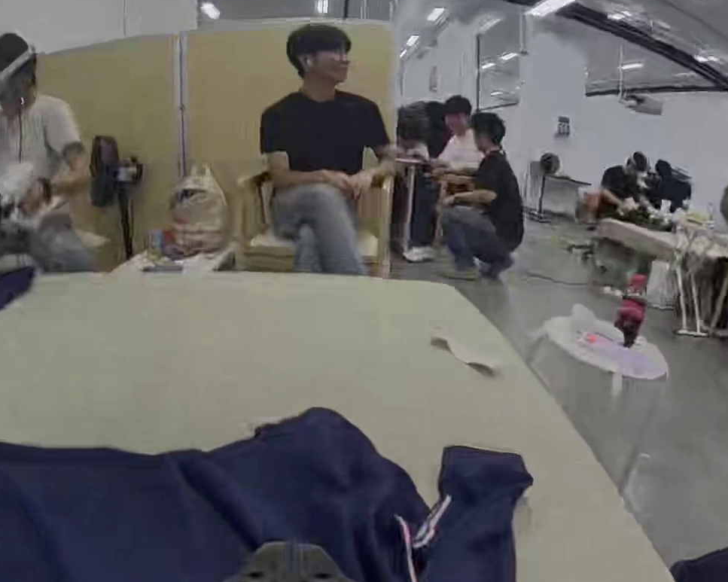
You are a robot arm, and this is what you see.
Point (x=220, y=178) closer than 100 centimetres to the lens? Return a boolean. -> False
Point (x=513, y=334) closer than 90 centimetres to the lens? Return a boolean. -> False
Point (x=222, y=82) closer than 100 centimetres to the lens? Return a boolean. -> False
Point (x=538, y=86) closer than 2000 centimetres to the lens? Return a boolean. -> True
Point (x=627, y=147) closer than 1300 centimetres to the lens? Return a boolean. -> True
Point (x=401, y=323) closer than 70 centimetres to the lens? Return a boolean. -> False
